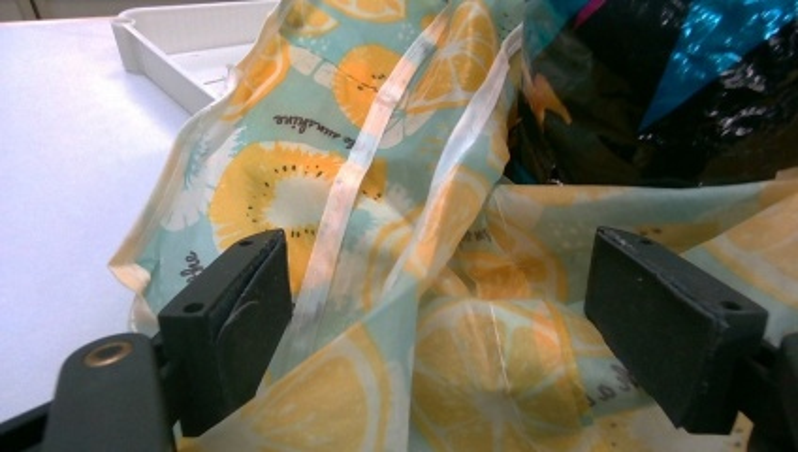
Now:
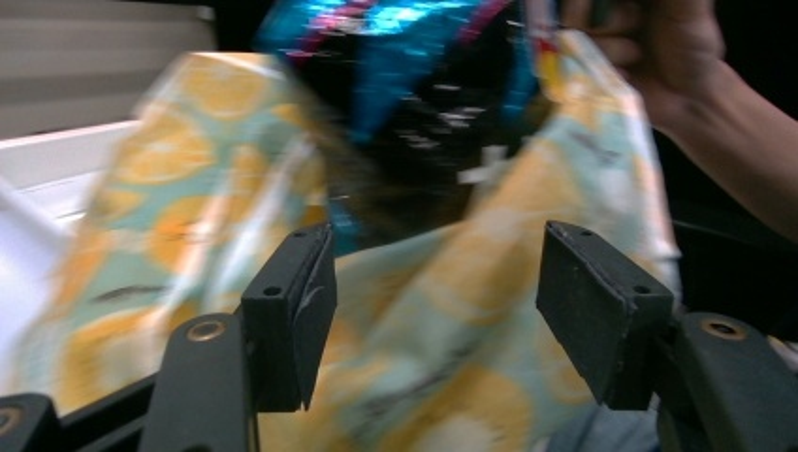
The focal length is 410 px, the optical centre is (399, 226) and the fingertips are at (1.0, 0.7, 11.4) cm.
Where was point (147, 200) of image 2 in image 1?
[335, 28]
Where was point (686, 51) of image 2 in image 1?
out of view
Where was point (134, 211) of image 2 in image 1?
[319, 35]
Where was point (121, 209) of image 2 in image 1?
[306, 26]
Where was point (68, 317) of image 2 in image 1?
[238, 123]
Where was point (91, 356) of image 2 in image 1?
[263, 179]
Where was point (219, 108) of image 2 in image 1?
out of view
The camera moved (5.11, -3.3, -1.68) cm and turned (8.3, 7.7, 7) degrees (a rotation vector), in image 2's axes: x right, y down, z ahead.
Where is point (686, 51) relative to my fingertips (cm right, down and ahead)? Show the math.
Match in image 1: out of view, so can't triangulate
Depth by eye: about 24.2 cm
Right of the camera: about 17.1 cm
Down from the camera: about -10.4 cm
Offset = (right, down, depth) - fingertips = (17.1, -10.4, 24.2) - (1.0, 0.7, 11.4) = (16.1, -11.1, 12.8) cm
Between the fingers? no
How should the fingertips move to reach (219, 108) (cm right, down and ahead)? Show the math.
Match in image 1: out of view, so can't triangulate
Depth by eye: about 22.0 cm
Right of the camera = (x - centre x) * depth / focal length = (219 - 399) * 22.0 / 410 = -9.7 cm
Down from the camera = (y - centre y) * depth / focal length = (108 - 226) * 22.0 / 410 = -6.3 cm
Offset = (right, down, depth) - fingertips = (-9.7, -6.3, 22.0) - (1.0, 0.7, 11.4) = (-10.7, -7.0, 10.6) cm
Between the fingers? no
